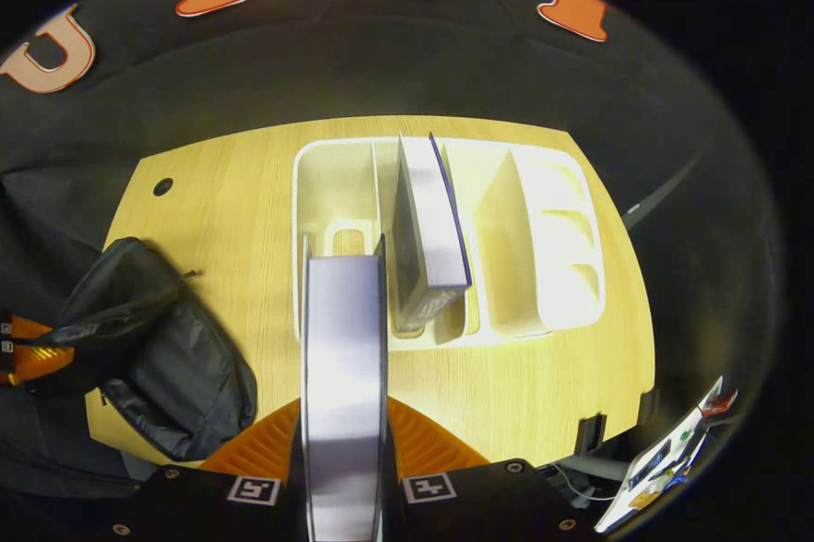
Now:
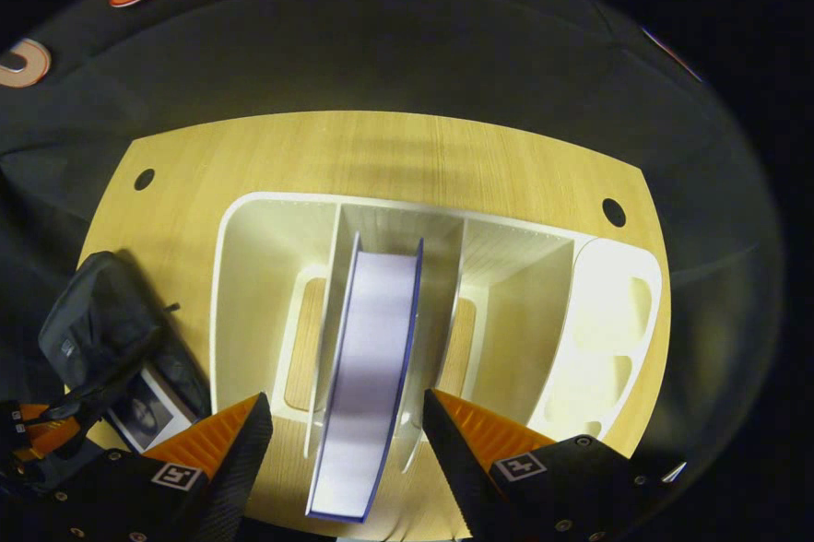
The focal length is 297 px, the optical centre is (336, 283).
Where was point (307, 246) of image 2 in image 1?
[339, 195]
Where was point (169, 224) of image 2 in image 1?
[197, 216]
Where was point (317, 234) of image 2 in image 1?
[351, 177]
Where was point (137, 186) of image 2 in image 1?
[157, 193]
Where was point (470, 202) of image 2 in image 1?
hidden
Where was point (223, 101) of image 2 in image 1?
[237, 115]
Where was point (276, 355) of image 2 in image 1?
hidden
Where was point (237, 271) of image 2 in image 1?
[303, 198]
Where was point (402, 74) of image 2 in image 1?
[379, 85]
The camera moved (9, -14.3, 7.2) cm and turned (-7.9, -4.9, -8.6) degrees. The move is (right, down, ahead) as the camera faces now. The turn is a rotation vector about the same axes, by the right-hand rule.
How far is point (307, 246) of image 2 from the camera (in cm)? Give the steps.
Match in image 1: (339, 195)
Lens distortion: too large to triangulate
Depth by eye ≈ 29.2 cm
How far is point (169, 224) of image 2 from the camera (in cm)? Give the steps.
Match in image 1: (197, 216)
Lens distortion: too large to triangulate
Depth by eye ≈ 43.7 cm
